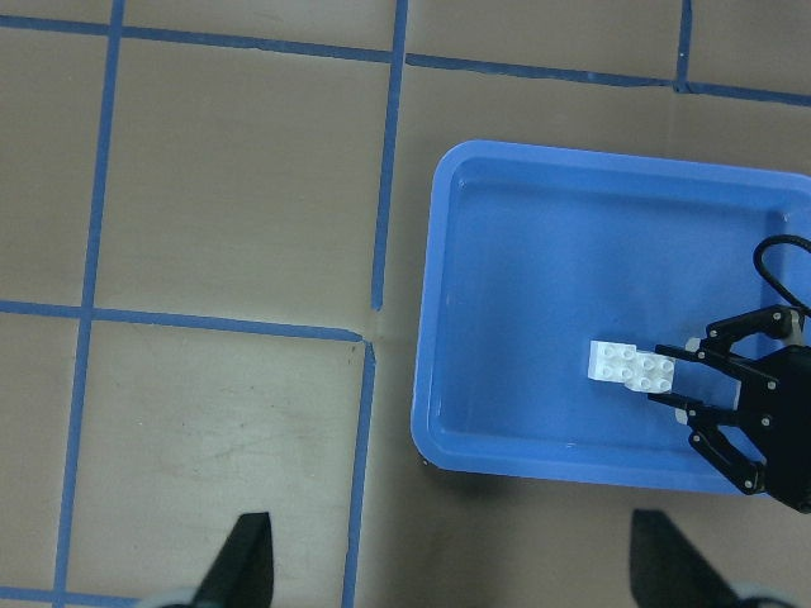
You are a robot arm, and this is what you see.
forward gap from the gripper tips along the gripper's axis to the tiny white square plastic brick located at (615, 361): 32.3 cm
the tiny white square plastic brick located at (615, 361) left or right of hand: right
